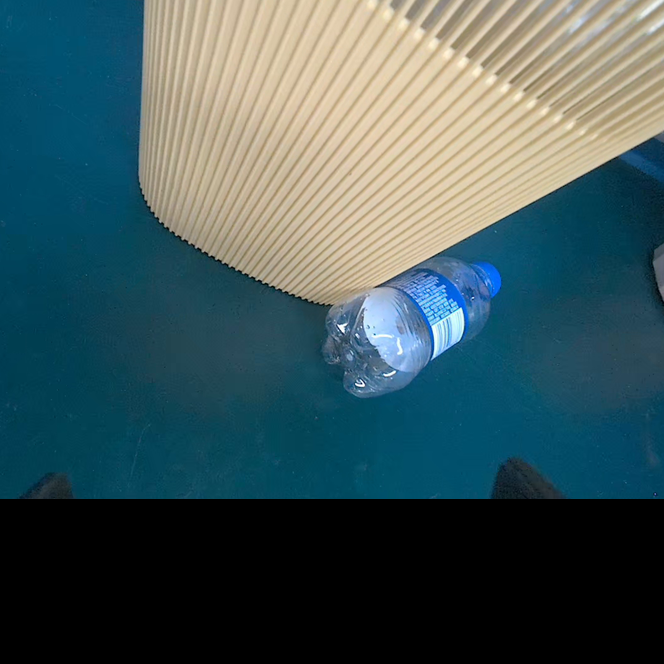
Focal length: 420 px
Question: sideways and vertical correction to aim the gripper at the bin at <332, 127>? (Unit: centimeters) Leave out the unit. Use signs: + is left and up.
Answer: -2.5, 5.3

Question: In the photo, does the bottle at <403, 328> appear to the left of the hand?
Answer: nope

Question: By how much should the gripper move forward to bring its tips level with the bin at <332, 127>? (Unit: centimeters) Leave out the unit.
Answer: 10.5

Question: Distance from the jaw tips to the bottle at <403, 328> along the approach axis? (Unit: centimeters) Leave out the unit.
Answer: 13.9

